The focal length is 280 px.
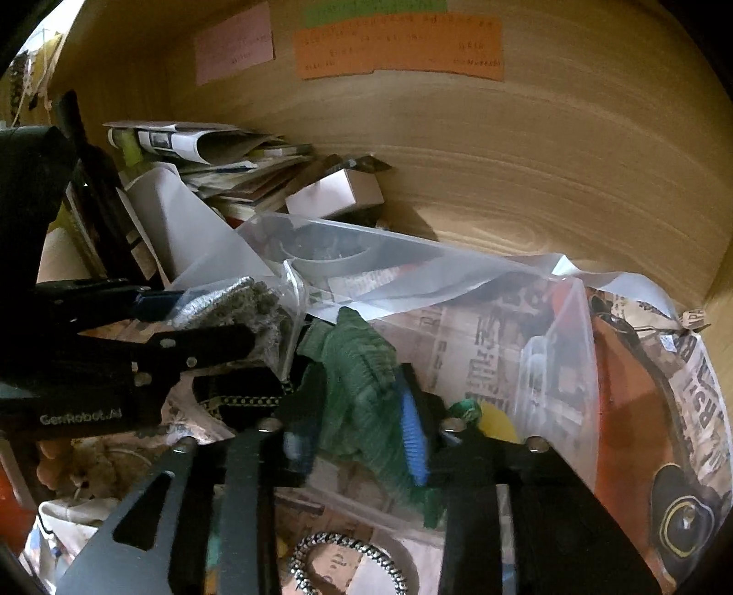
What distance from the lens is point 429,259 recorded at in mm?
192

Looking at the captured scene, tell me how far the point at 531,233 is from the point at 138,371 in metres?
0.31

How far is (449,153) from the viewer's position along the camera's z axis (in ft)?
0.75

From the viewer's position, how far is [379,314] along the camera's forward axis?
23.5 cm

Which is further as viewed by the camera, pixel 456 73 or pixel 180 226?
pixel 180 226

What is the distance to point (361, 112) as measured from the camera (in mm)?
236

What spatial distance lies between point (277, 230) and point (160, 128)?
167 mm

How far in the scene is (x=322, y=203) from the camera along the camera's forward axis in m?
0.24

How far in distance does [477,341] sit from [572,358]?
0.295 feet

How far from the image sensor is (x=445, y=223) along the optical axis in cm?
28.1

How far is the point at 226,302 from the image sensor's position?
144 millimetres

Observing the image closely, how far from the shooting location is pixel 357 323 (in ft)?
0.48

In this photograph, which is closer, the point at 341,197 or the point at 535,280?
the point at 535,280

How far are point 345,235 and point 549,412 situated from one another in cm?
18.7

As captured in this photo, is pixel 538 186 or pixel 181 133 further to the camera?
pixel 538 186

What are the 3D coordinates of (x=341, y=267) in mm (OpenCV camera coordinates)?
(-15, -31, 247)

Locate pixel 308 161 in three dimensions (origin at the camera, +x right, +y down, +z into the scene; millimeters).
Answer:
(-54, -149, 267)

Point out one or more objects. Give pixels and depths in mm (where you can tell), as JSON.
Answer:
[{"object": "green knit cloth", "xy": [358, 393], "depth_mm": 116}, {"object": "yellow ball", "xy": [496, 423]}, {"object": "bead bracelet", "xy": [347, 563]}]
